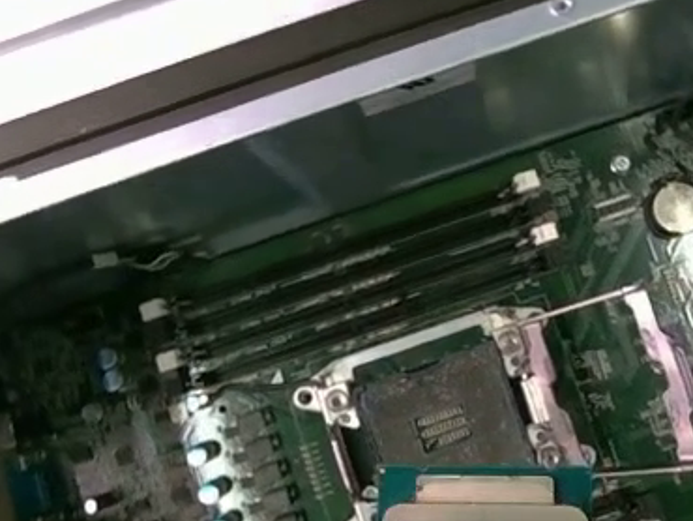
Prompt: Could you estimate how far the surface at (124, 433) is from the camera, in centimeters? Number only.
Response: 30.1

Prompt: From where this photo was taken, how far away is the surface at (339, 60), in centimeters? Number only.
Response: 14.6

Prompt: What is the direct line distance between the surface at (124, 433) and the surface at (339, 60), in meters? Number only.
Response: 0.206

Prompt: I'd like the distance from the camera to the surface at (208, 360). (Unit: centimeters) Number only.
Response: 29.5

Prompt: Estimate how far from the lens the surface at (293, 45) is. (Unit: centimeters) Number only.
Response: 14.7

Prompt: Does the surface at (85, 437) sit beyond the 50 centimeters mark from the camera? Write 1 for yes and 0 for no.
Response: 0

